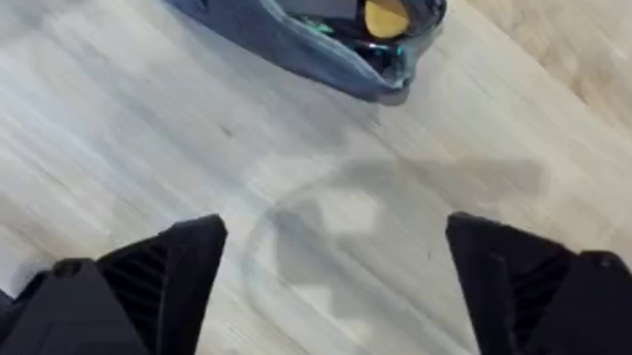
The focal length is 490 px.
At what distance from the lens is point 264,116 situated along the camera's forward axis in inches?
16.61

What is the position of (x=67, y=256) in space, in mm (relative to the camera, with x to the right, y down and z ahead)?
(-219, 70, 439)

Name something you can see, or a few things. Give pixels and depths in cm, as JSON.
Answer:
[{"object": "bag", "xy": [296, 24], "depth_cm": 32.9}]

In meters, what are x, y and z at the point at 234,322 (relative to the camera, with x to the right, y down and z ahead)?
(-0.072, 0.128, 0.435)

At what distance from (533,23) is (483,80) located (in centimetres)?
6.0

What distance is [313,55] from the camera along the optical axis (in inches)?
13.42

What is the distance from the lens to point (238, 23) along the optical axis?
0.364 metres

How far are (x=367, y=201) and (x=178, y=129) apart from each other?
0.173 m

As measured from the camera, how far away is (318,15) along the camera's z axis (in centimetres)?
37.5

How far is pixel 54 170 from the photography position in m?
0.435

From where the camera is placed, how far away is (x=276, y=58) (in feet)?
1.293

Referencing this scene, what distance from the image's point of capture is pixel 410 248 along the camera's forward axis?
42.1cm

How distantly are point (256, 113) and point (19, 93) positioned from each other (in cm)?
20.4

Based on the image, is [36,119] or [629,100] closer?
[629,100]

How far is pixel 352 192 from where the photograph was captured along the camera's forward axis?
421 mm

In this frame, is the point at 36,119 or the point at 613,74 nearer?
the point at 613,74

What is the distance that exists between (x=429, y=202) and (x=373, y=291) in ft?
0.301
